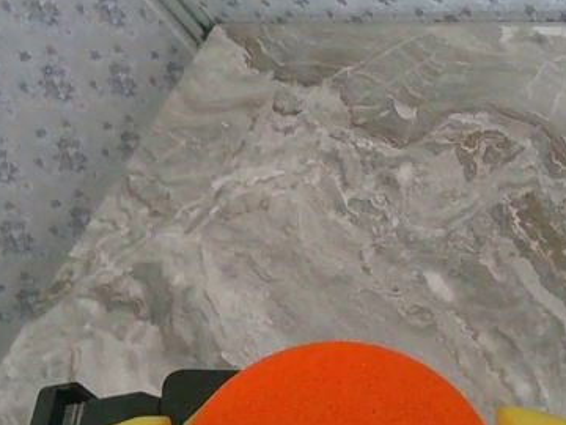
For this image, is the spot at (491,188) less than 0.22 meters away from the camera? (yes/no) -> No
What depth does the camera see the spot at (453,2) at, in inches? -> 22.8 inches
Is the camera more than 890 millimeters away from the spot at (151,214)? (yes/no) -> No
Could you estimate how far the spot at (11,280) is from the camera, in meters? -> 0.740 meters
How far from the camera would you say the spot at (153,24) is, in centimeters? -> 81.5 centimeters
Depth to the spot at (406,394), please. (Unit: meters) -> 0.087 meters
